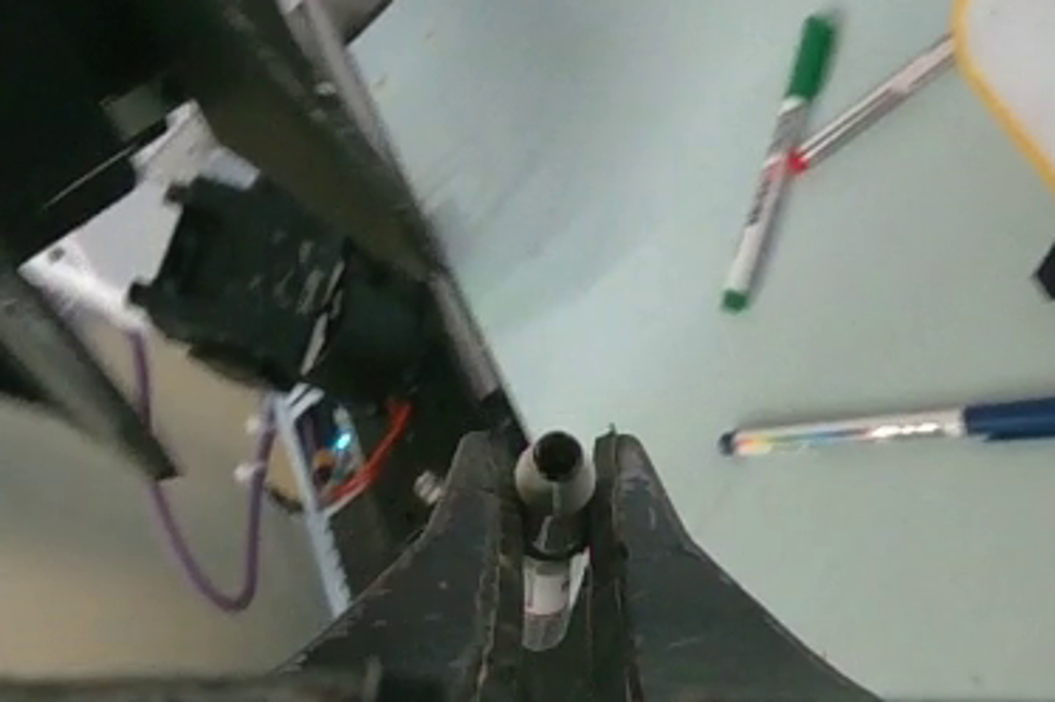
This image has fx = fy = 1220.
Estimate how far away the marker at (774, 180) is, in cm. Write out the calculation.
Actual span ≈ 14.1 cm
Endpoints: (735, 310), (825, 16)
Span in the image = √((825 − 735)² + (310 − 16)²) = 307 px
Distance = focal length × actual span ÷ span in the image = 1220 × 14.1 ÷ 307 = 56.0 cm
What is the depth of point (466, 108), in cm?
68.1
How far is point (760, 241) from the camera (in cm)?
52.5
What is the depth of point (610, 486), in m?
0.116
